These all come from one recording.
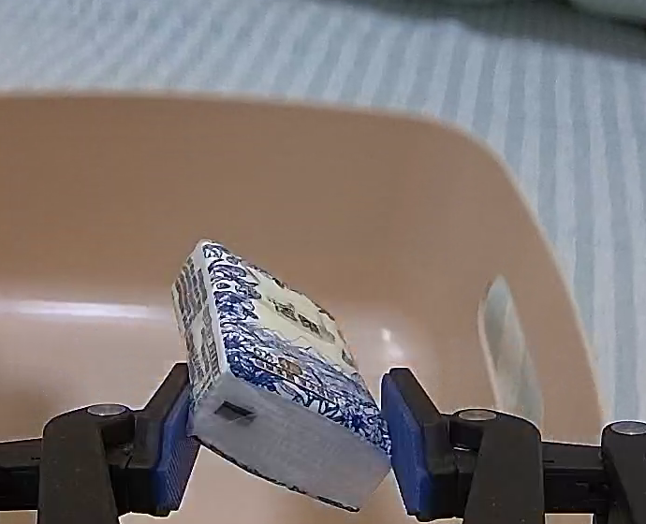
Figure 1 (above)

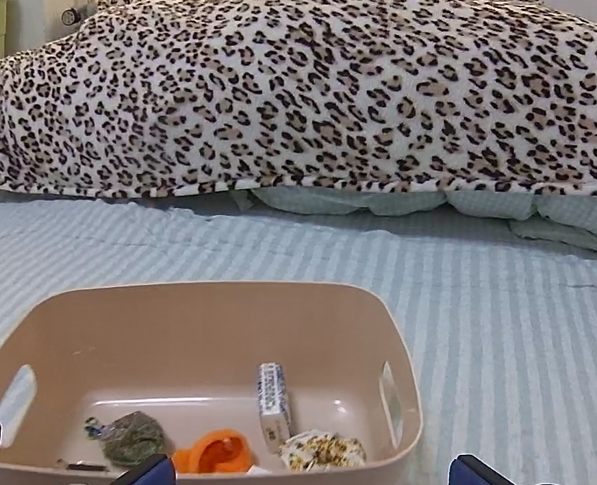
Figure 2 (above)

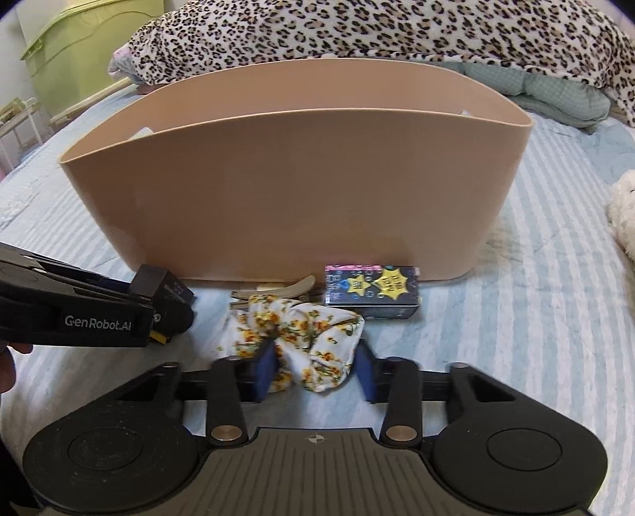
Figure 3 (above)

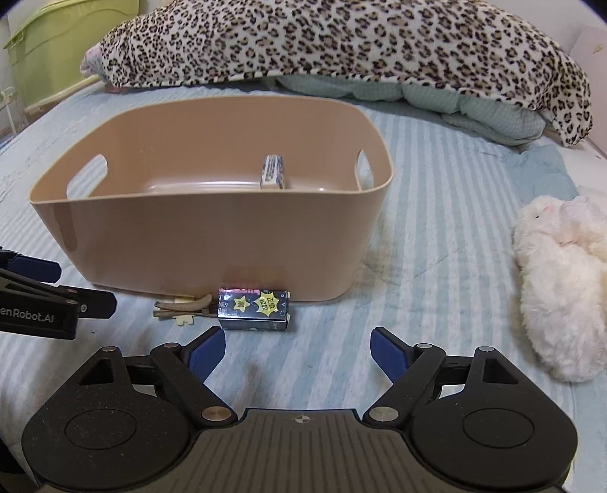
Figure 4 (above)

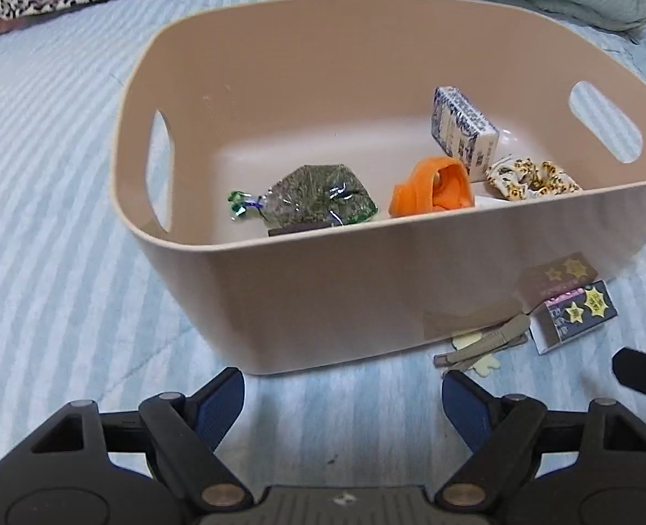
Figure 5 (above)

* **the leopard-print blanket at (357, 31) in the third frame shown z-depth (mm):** 431
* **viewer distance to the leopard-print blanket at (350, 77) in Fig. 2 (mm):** 667
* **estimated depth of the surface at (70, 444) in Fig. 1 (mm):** 87
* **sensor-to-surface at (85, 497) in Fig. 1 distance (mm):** 74
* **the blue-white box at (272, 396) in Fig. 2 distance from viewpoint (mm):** 384
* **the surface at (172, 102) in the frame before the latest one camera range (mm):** 263
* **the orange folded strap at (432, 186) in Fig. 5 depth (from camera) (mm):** 233
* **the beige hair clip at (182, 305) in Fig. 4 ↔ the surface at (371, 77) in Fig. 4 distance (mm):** 565
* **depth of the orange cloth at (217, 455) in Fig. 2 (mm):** 357
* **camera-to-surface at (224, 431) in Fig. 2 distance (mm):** 364
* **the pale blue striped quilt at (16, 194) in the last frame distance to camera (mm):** 260
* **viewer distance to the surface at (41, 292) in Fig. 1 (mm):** 322
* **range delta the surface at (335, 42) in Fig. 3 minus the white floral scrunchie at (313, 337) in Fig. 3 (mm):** 332
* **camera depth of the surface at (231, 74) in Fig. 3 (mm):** 237
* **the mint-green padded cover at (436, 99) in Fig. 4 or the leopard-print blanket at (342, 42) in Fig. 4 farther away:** mint-green padded cover
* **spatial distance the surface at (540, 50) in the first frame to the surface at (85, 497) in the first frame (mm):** 569
